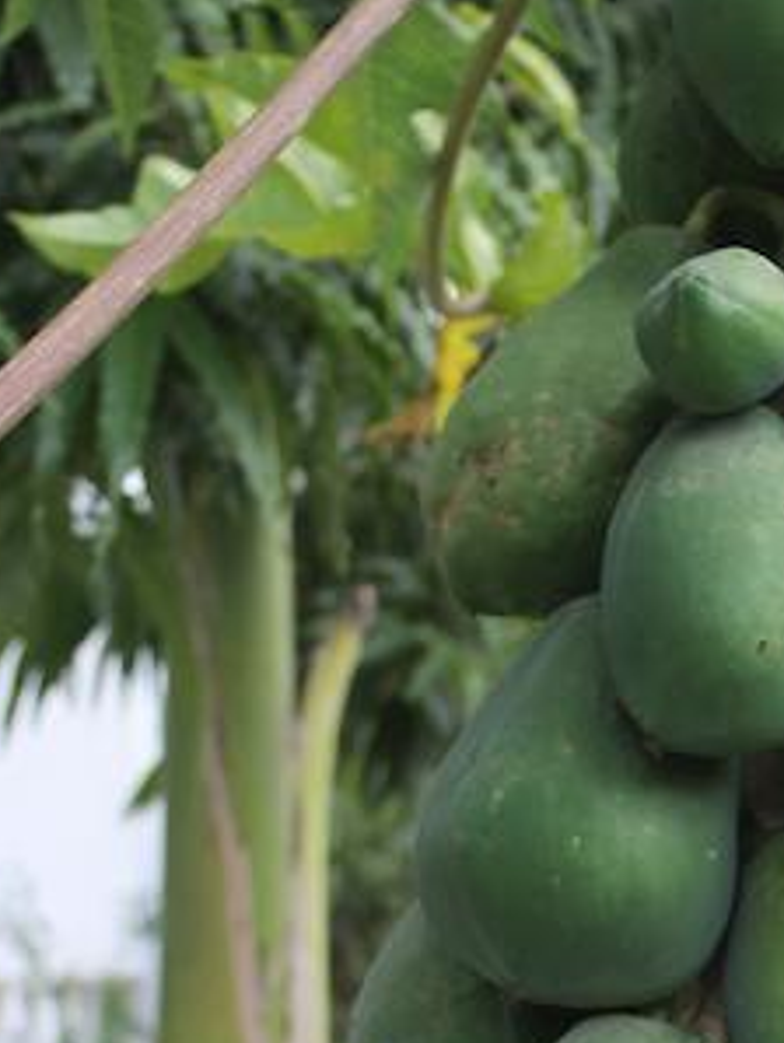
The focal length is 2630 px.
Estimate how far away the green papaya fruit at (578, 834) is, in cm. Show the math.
Endpoints: (578, 603), (576, 1014)
Physical size ≈ 14.7 cm
Size in the image = √((578 − 576)² + (1014 − 603)²) = 411 px
Depth = focal length × physical size ÷ size in the image = 2630 × 14.7 ÷ 411 = 94.1 cm
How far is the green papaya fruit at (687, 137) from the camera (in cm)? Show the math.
Endpoints: (653, 62), (774, 194)
Physical size ≈ 7.4 cm
Size in the image = √((774 − 653)² + (194 − 62)²) = 179 px
Depth = focal length × physical size ÷ size in the image = 2630 × 7.4 ÷ 179 = 108.7 cm
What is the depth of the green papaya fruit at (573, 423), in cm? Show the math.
Endpoints: (633, 229), (476, 614)
Physical size ≈ 16.2 cm
Size in the image = √((633 − 476)² + (614 − 229)²) = 416 px
Depth = focal length × physical size ÷ size in the image = 2630 × 16.2 ÷ 416 = 102.4 cm
